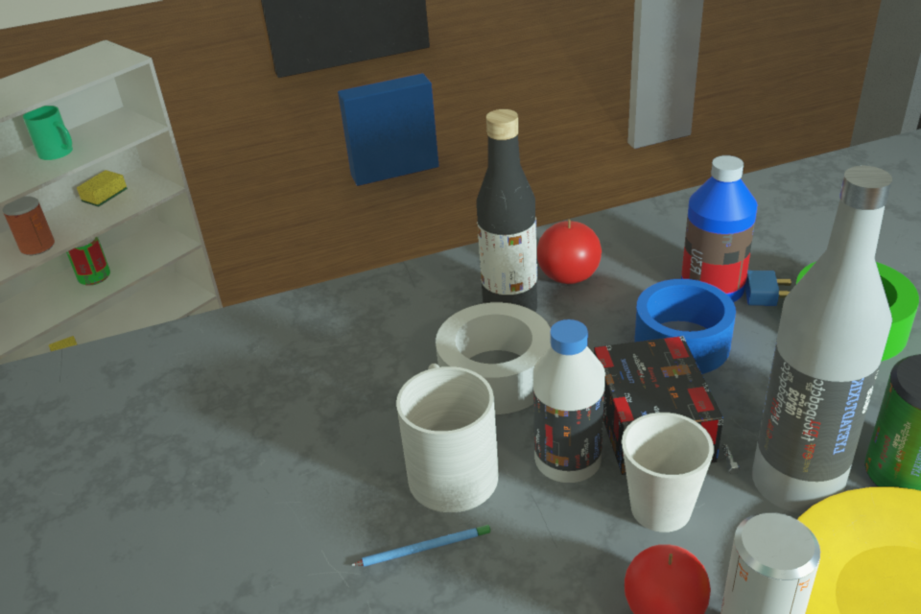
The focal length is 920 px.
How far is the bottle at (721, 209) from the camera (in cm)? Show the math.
Actual size: about 13.6 cm
Endpoints: (711, 284), (729, 156)
Size in pixels = sqrt((729 - 711)^2 + (284 - 156)^2) = 129 px
Depth = focal length * actual size / size in pixels = 920 * 13.6 / 129 = 97.0 cm
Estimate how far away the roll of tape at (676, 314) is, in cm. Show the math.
Actual size: about 10.1 cm
Endpoints: (639, 296), (731, 341)
Size in pixels = sqrt((731 - 639)^2 + (341 - 296)^2) = 102 px
Depth = focal length * actual size / size in pixels = 920 * 10.1 / 102 = 91.1 cm
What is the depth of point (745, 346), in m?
0.942
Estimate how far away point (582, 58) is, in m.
3.837
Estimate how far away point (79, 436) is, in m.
0.903
